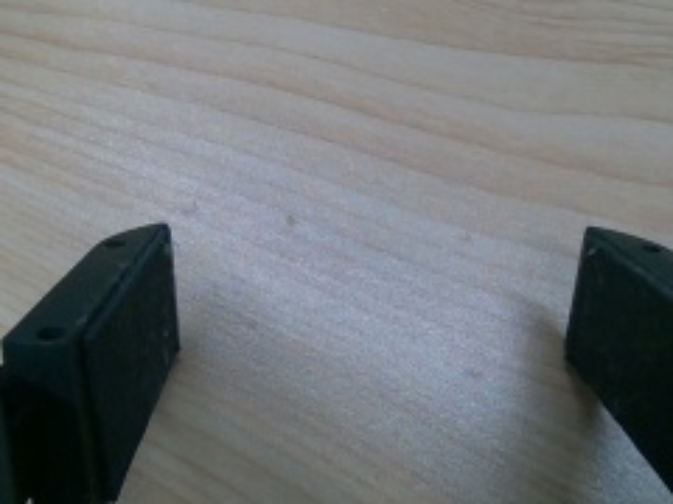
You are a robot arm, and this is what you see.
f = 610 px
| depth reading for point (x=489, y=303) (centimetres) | 10.7 |
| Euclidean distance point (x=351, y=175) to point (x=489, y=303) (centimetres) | 3.6 |
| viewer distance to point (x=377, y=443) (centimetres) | 9.6 |
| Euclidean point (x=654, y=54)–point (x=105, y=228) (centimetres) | 12.3 |
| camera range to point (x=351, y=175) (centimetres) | 11.9 |
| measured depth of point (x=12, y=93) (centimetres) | 12.7 |
